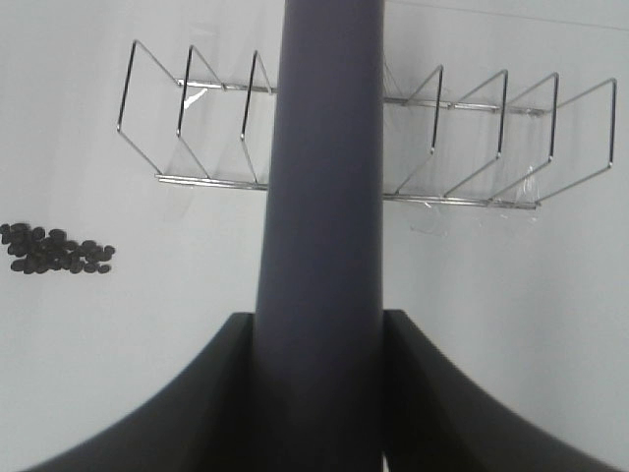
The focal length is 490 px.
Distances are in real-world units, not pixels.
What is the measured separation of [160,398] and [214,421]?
0.011 metres

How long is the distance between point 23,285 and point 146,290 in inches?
3.55

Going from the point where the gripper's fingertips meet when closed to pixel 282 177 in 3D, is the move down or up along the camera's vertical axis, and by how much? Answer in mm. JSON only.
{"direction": "up", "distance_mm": 41}

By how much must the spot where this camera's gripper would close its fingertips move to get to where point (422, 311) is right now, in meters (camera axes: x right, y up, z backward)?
(0.082, -0.040, -0.258)

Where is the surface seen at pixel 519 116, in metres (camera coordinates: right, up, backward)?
(0.166, 0.083, -0.401)

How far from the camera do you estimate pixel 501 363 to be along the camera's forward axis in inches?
14.80

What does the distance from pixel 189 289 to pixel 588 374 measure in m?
0.310

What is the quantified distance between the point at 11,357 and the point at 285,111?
1.142 ft

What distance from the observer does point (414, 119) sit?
0.398m

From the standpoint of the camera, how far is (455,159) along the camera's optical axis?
39.5 centimetres

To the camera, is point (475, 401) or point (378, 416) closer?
point (475, 401)

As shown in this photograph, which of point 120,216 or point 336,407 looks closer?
point 336,407

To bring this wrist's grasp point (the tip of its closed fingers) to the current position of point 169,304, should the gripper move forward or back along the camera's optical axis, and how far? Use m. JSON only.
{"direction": "forward", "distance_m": 0.251}

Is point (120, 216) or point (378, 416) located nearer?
point (378, 416)

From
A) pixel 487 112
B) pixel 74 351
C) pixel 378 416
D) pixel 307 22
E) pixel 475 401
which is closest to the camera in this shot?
pixel 475 401

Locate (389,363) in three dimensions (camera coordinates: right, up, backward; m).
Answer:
(0.015, -0.030, -0.101)

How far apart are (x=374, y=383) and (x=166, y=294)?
11.68 inches

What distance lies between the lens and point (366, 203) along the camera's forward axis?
11.3 cm

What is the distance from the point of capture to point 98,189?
379 millimetres

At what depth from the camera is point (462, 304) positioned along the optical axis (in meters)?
0.380

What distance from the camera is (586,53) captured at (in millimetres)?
409

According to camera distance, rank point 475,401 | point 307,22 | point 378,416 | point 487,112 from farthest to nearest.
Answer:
1. point 487,112
2. point 307,22
3. point 378,416
4. point 475,401

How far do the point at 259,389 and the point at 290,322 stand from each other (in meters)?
0.015

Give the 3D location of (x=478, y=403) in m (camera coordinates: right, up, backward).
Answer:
(0.026, -0.029, -0.078)

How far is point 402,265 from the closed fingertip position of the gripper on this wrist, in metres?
0.271

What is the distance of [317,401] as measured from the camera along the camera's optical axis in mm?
98

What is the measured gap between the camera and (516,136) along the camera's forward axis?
39.9 cm
